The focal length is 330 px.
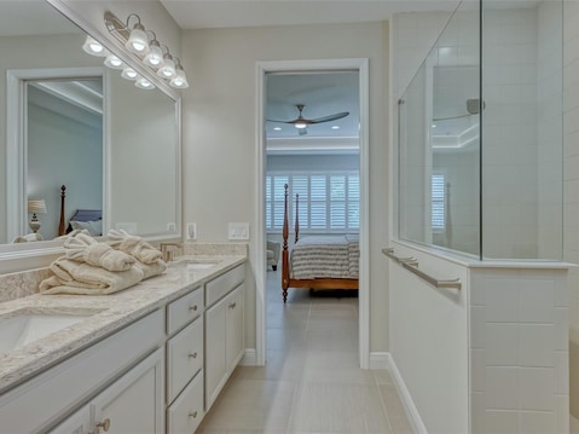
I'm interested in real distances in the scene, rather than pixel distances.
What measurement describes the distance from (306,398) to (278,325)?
1401 millimetres

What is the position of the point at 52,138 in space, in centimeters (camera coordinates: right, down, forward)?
(-99, -33, 144)

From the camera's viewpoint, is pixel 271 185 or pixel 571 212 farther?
pixel 271 185

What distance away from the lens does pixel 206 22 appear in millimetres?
2471

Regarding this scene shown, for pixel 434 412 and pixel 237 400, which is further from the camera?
pixel 237 400

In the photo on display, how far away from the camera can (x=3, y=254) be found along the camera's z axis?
1.25 m

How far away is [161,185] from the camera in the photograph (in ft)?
7.71

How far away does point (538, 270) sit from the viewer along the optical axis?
1067mm

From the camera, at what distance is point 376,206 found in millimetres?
2431

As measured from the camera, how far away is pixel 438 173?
1.95m

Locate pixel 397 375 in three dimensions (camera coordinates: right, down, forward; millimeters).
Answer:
(703, 1030, 2150)

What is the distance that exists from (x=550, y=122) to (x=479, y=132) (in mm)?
411

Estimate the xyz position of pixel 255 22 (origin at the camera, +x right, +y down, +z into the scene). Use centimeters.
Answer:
(-24, -142, 245)

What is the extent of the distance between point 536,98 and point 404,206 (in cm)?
94

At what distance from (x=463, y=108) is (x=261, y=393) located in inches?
79.1

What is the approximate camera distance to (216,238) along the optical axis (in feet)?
8.41

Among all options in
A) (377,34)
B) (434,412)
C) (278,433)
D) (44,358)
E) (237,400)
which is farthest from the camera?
(377,34)

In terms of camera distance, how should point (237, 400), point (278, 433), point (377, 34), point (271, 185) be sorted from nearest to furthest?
point (278, 433) < point (237, 400) < point (377, 34) < point (271, 185)

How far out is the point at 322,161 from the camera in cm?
748

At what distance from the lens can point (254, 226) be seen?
99.0 inches

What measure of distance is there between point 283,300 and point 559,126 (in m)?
3.60

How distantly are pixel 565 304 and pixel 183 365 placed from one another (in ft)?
4.79

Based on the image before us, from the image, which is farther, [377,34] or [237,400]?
[377,34]
